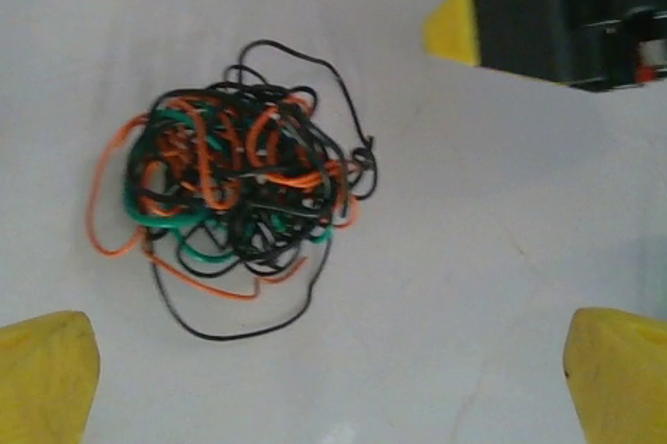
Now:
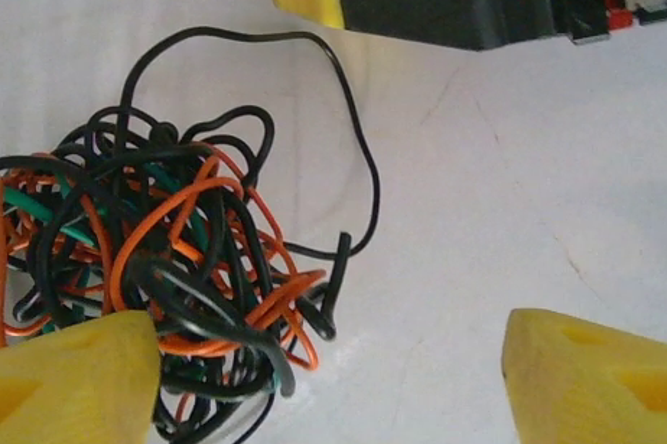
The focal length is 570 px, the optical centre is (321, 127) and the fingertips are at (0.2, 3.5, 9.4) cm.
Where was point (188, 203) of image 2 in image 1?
[285, 112]
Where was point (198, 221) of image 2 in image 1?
[290, 124]
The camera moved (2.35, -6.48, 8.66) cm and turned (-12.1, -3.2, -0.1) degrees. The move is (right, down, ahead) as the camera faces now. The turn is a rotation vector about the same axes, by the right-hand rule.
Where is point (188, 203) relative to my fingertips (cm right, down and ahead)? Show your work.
In image 1: (285, 112)
Lens distortion: small
Corrected for the turn = (285, 112) rotated by (12.1, 3.2, 0.1) degrees = (317, -11)
Disparity in y = -11 - 203 = -214 px
Pixels from centre = -11 - 127 = -138 px
Depth = (focal length * move down - pixels from centre * move ahead) / disparity = (570 * (-6.48) - (-138) * 8.66) / (-214) = (-3693.6 - (-1195.08)) / (-214) = -2498.52 / (-214) = 11.7 cm
Right of the camera = (x - centre x) * depth / focal length = (188 - 321) * 11.7 / 570 = -2.7 cm
Down from the camera = (y - centre y) * depth / focal length = (203 - 127) * 11.7 / 570 = 1.6 cm
Offset = (right, down, depth) - fingertips = (-2.7, 1.6, 11.7) - (0.2, 3.5, 9.4) = (-2.9, -1.9, 2.3) cm
Would closing now pinch that exact spot? no
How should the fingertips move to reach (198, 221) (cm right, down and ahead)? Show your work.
In image 1: (290, 124)
Lens distortion: small
Corrected for the turn = (290, 124) rotated by (12.1, 3.2, 0.1) degrees = (322, 2)
Disparity in y = 2 - 221 = -219 px
Pixels from centre = 2 - 127 = -125 px
Depth = (focal length * move down - pixels from centre * move ahead) / disparity = (570 * (-6.48) - (-125) * 8.66) / (-219) = (-3693.6 - (-1082.5)) / (-219) = -2611.1 / (-219) = 11.9 cm
Right of the camera = (x - centre x) * depth / focal length = (198 - 321) * 11.9 / 570 = -2.6 cm
Down from the camera = (y - centre y) * depth / focal length = (221 - 127) * 11.9 / 570 = 2.0 cm
Offset = (right, down, depth) - fingertips = (-2.6, 2.0, 11.9) - (0.2, 3.5, 9.4) = (-2.8, -1.5, 2.5) cm
Would closing now pinch that exact spot? no
